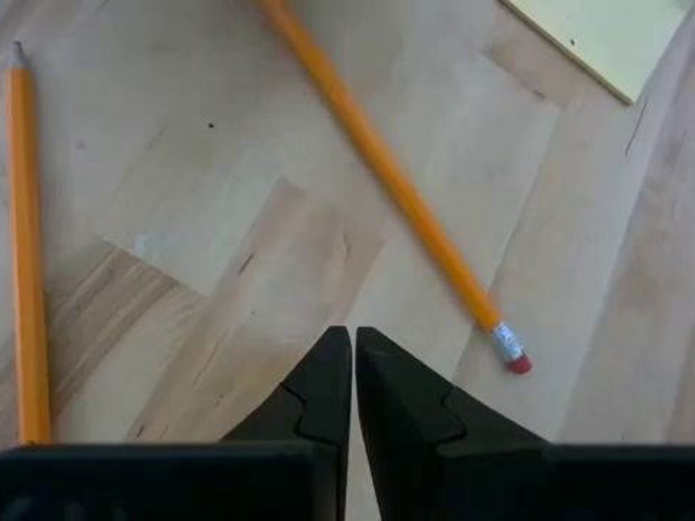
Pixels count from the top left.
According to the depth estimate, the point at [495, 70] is 19.7 cm from the camera.
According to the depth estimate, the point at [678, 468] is 3.7 cm from the camera.
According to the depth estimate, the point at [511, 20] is 20.5 cm from the camera.
